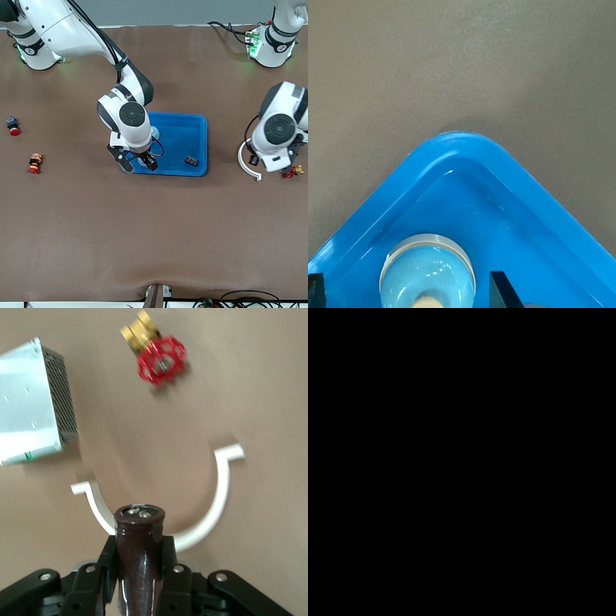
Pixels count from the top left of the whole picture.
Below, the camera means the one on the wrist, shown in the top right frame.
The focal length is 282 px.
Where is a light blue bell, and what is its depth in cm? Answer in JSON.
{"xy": [427, 290], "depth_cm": 15.7}
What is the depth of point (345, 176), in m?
0.191
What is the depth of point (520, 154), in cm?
18.6
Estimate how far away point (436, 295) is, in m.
0.157
